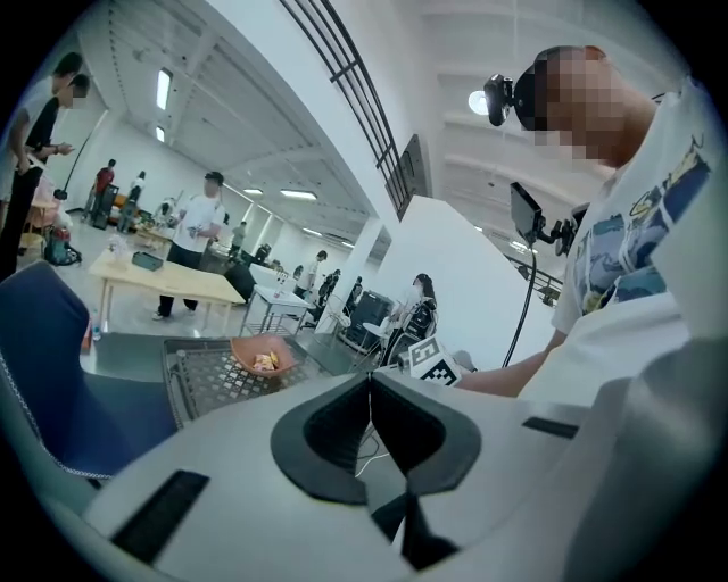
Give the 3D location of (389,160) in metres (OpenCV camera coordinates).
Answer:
(0.444, -2.406, 2.778)

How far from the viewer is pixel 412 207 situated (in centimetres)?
371.9

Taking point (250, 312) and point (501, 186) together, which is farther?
point (501, 186)

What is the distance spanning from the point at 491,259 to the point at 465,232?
76.9 cm

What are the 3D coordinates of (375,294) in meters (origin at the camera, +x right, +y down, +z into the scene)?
(0.179, 0.111, 3.053)

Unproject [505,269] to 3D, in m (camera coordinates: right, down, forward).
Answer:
(2.700, -0.365, 2.787)

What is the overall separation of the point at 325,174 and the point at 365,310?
2.638 meters

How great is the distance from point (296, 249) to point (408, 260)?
324.1 centimetres

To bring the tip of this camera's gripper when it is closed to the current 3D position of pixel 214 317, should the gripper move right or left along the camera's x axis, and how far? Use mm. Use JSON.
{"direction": "left", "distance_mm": 2280}

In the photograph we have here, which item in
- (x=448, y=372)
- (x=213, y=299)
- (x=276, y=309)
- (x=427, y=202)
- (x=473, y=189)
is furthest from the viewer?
(x=473, y=189)

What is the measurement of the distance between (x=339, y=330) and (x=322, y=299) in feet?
3.043

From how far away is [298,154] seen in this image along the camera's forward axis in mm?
2299

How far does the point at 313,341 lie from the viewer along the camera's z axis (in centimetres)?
277.3

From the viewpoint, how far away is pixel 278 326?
259.9 cm

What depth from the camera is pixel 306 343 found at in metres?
2.595

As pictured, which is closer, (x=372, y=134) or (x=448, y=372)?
(x=448, y=372)

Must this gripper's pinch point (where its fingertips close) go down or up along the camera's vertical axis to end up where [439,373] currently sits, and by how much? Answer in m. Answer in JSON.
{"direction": "down", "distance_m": 0.079}

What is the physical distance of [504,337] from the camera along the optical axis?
2.607 m

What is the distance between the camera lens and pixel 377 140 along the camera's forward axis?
7.421 ft

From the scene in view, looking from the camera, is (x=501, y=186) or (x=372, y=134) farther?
(x=501, y=186)

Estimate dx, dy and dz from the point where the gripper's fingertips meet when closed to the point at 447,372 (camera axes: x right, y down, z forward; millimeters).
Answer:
(121, 79, 132)

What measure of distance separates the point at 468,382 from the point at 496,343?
3331 mm

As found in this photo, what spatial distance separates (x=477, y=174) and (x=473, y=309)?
4187 millimetres

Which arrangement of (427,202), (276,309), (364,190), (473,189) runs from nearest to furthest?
(276,309)
(364,190)
(427,202)
(473,189)

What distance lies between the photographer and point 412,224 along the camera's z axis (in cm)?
362.9

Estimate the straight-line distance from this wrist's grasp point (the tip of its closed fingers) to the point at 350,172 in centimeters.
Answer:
255.3

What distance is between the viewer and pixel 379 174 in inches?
100.11
